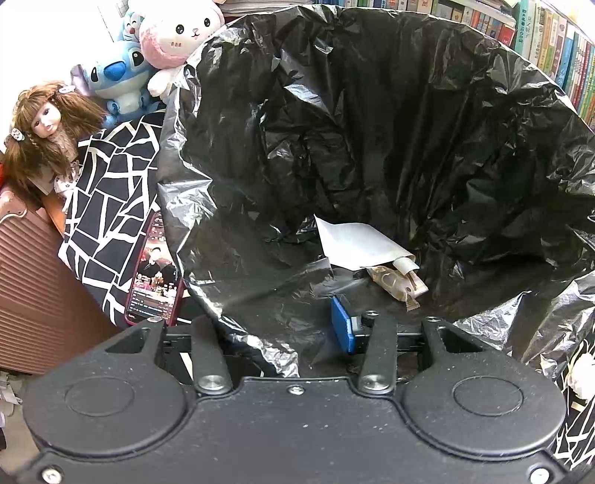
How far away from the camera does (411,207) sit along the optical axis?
0.298 m

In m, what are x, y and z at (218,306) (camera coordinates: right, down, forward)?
(-0.027, 0.025, 0.093)

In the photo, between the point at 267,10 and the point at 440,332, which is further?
the point at 267,10

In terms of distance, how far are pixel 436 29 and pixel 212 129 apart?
211mm

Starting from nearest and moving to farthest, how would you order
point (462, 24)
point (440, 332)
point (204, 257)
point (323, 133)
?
point (440, 332)
point (204, 257)
point (462, 24)
point (323, 133)

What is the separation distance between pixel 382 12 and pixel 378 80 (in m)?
0.071

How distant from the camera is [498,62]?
0.143 meters

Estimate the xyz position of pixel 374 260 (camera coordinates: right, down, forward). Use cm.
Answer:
(8.3, 2.6, 28.7)

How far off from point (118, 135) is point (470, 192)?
1.881 ft

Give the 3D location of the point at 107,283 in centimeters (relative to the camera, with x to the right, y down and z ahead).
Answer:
(-27.7, 6.9, 33.7)

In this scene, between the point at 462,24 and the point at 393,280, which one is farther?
the point at 393,280

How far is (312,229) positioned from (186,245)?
0.703 ft

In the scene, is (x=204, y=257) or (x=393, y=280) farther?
(x=393, y=280)

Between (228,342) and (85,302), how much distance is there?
0.544 metres

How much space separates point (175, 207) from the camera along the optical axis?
108 mm

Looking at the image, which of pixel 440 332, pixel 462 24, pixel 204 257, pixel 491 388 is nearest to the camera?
pixel 491 388

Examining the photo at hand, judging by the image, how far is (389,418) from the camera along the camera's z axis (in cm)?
4.8

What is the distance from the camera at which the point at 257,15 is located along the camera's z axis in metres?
0.174

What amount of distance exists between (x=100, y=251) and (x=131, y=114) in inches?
11.39

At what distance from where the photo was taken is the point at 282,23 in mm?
185

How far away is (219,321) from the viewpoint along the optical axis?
0.089 metres

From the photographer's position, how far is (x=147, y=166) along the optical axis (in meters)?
0.418

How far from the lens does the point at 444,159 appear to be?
0.239 meters
